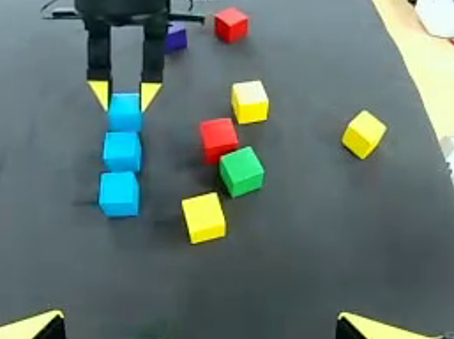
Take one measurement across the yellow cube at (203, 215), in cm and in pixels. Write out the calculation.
Actual span ≈ 3.6 cm
Opposite edges: (199, 197), (210, 238)
Span in the image = √((210 − 199)² + (238 − 197)²) = 42 px
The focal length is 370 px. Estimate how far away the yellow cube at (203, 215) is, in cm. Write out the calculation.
Depth = focal length × actual span / span in the image = 370 × 3.6 / 42 = 31.7 cm
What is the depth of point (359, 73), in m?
0.417
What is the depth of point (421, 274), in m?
0.298
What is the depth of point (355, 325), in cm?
9.4
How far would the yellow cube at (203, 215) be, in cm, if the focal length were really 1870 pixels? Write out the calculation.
Depth = focal length × actual span / span in the image = 1870 × 3.6 / 42 = 160.3 cm
